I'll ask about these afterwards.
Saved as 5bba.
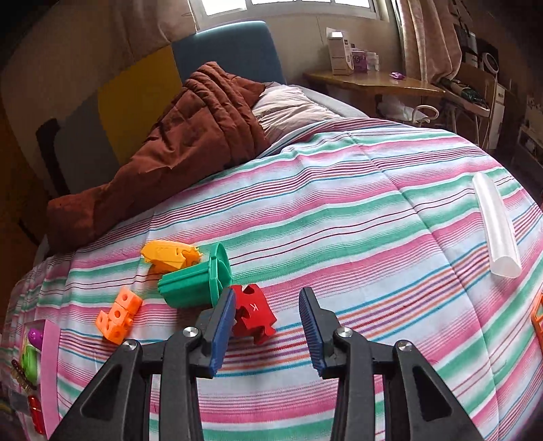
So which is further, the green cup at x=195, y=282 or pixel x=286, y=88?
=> pixel x=286, y=88
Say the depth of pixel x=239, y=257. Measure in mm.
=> approximately 200 mm
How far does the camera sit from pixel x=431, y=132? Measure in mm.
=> approximately 284 mm
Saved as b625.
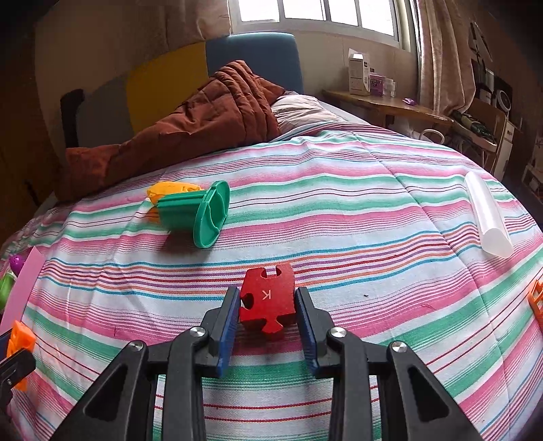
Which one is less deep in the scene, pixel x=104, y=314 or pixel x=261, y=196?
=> pixel x=104, y=314
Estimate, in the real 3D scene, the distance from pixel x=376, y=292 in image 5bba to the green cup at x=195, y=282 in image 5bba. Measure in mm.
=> approximately 143 mm
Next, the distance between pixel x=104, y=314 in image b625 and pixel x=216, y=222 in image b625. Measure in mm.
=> approximately 129 mm
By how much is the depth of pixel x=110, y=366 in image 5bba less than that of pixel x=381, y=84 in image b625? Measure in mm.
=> 708 mm
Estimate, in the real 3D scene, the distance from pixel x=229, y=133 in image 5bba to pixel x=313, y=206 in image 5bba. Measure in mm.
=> approximately 188 mm
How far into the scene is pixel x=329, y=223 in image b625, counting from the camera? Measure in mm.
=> approximately 175 mm
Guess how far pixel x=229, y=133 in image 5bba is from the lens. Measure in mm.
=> approximately 299 mm
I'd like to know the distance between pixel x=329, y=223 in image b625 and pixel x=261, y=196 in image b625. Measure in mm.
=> approximately 78 mm
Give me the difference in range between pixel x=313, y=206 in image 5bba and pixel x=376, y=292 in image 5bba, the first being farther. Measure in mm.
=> approximately 69 mm
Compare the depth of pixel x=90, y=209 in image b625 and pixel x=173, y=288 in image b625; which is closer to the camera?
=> pixel x=173, y=288 in image b625
